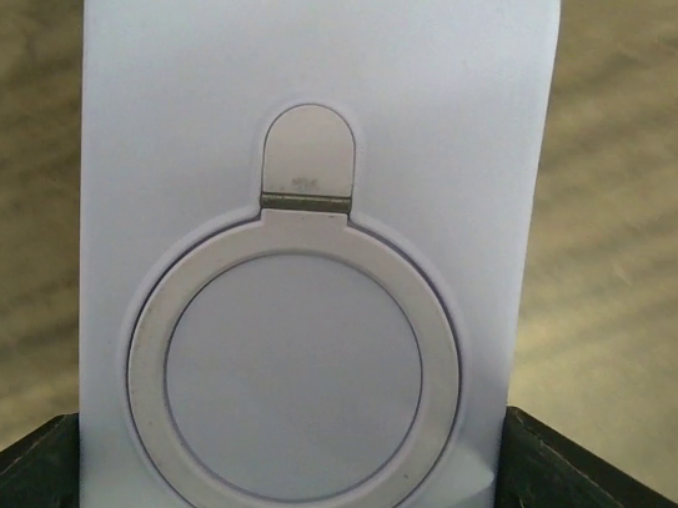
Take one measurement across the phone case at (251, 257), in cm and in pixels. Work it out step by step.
True size ≈ 7.4 cm
Edges: (81, 257), (523, 257)
Size in the image = 523 - 81 = 442 px
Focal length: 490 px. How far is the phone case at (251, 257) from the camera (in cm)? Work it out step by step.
Depth = focal length · true size / size in the image = 490 · 7.4 / 442 = 8.2 cm
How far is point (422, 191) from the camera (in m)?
0.08
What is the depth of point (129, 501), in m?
0.09
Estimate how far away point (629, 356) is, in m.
0.12
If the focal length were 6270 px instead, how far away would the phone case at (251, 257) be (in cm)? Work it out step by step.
Depth = focal length · true size / size in the image = 6270 · 7.4 / 442 = 105.0 cm
